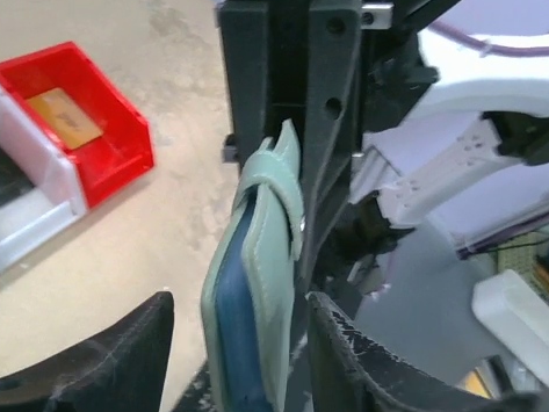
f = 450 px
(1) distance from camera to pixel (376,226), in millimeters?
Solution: 673 mm
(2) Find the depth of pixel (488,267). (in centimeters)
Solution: 103.1 cm
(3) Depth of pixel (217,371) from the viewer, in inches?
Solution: 5.0 in
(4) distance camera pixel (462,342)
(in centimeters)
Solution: 85.4 cm
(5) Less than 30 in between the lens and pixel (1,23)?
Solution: yes
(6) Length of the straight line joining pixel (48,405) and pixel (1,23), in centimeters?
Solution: 69.4 cm
